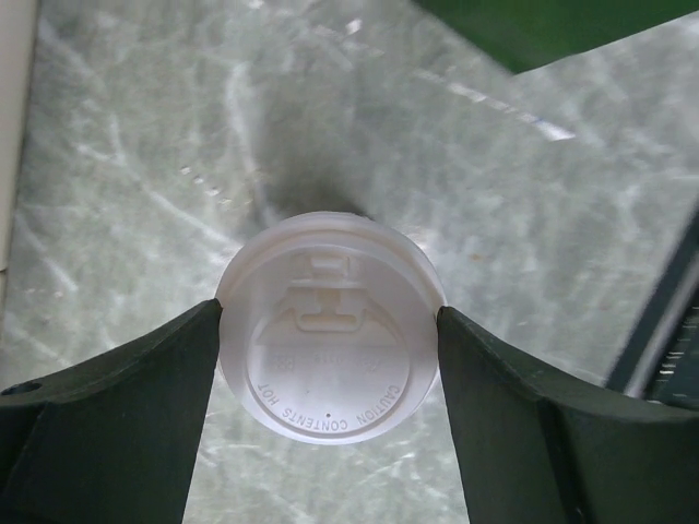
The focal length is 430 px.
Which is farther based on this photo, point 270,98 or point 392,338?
point 270,98

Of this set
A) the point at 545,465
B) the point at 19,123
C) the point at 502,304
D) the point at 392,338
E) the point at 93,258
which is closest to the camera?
the point at 545,465

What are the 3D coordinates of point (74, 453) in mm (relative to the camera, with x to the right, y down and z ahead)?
(-44, 30, 68)

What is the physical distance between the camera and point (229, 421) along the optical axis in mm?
292

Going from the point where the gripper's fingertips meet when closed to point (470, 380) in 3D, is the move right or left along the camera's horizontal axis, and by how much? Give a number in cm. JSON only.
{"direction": "right", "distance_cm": 3.8}

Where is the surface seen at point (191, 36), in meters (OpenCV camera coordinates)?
(-0.087, -0.127, 0.236)

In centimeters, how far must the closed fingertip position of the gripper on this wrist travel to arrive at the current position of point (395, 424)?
4.6

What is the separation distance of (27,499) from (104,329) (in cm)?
23.4

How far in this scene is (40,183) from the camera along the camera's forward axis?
9.69 inches

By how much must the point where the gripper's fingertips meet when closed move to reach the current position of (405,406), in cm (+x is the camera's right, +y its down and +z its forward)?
(2.6, 3.3, 0.2)

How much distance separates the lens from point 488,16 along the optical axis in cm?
21.0

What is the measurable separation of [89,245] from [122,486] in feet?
0.703

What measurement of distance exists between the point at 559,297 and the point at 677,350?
108 mm

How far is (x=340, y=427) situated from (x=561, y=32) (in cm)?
18.8

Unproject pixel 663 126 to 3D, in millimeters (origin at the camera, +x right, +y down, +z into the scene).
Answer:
(203, -89, 272)

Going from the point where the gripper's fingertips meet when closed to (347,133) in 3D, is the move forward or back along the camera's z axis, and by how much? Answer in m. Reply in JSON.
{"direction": "forward", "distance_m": 0.106}

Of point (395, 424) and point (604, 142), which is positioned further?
point (604, 142)

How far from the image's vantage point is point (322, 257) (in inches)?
5.42

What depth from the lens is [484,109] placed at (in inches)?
10.22

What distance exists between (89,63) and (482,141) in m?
0.231

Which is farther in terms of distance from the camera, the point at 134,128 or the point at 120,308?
the point at 120,308

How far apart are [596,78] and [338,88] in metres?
0.160

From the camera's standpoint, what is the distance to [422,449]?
0.311 meters

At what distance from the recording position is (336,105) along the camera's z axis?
25.1 centimetres

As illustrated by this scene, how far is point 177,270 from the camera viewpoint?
0.870ft

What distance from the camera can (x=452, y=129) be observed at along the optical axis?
0.260 metres

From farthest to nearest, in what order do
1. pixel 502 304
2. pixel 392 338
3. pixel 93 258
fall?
pixel 502 304
pixel 93 258
pixel 392 338
